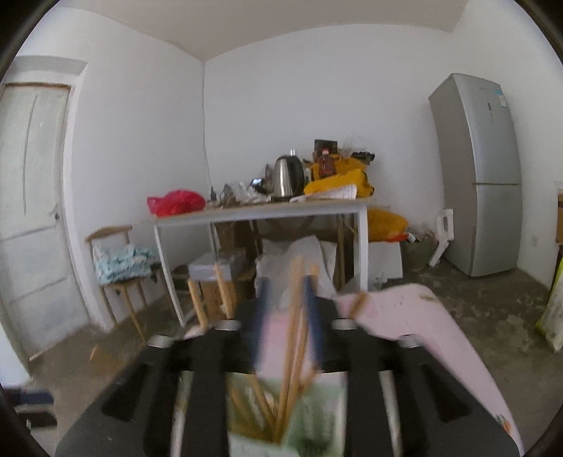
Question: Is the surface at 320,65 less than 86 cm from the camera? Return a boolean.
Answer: False

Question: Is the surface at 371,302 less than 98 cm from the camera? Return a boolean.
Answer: True

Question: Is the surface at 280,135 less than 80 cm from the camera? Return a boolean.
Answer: False

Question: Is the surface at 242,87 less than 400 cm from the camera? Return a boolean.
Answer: True

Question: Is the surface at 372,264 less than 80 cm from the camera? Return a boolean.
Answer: False

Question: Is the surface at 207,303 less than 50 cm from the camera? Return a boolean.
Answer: False

